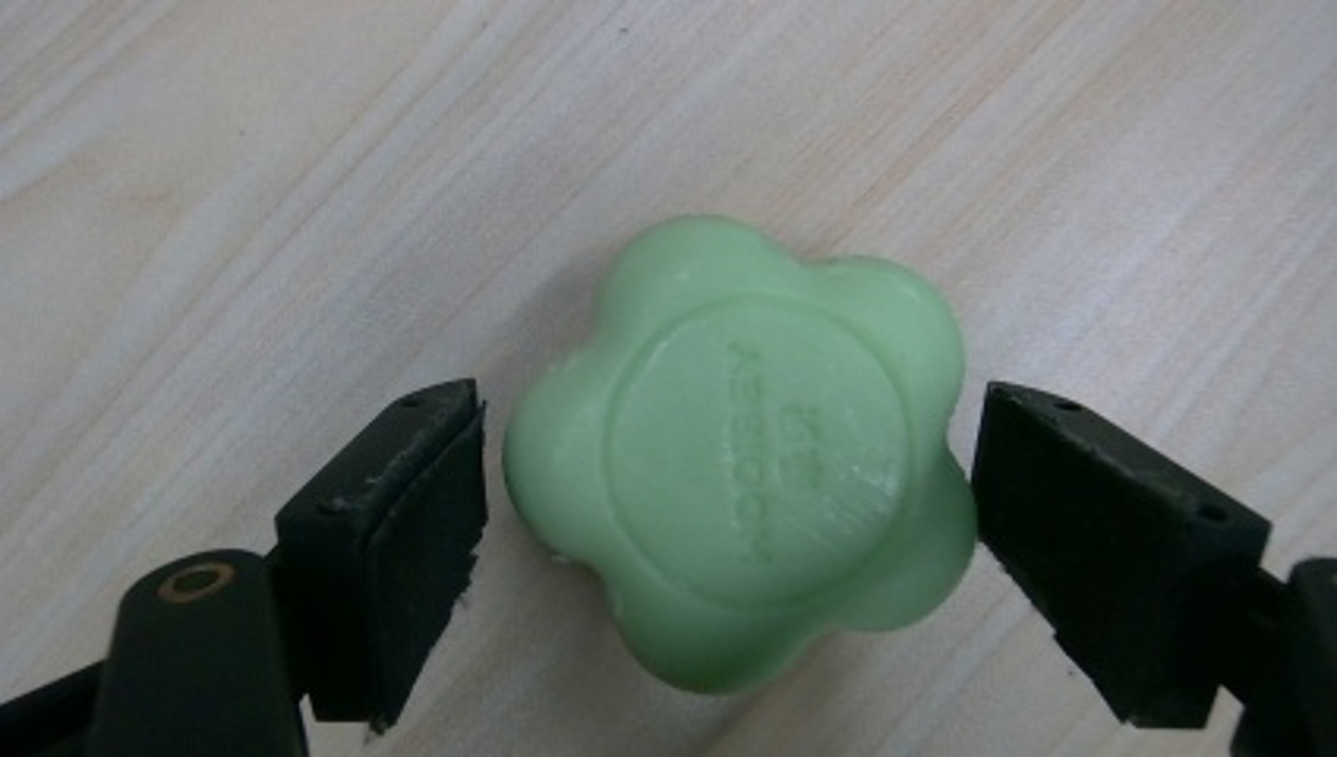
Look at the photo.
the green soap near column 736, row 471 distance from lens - 84 mm
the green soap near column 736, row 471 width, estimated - 57 mm
